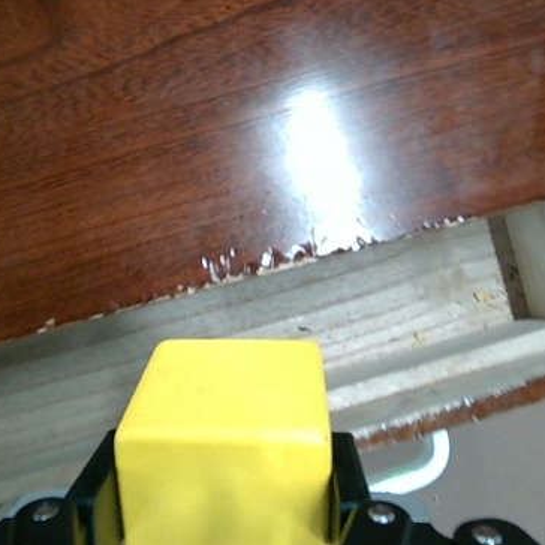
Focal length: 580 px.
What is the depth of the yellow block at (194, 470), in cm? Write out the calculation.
True size ≈ 4.6 cm
Endpoints: (119, 470), (331, 470)
Apparent size = 331 - 119 = 212 px
Depth = focal length · true size / apparent size = 580 · 4.6 / 212 = 12.6 cm
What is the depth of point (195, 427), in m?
0.127
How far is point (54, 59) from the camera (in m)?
0.195
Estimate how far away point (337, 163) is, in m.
0.203
